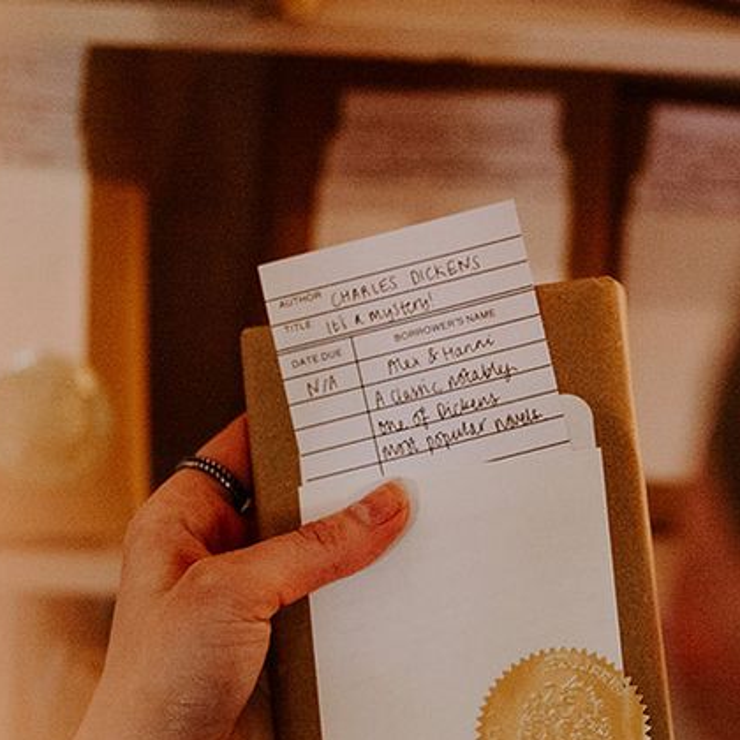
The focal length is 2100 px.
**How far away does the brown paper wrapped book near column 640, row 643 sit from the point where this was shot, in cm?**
59.8

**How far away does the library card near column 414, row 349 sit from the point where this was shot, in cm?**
60.0

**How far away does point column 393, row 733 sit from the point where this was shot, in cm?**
59.9

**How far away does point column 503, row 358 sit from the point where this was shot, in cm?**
60.0

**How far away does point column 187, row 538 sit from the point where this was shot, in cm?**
62.9

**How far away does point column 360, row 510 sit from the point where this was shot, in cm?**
59.2

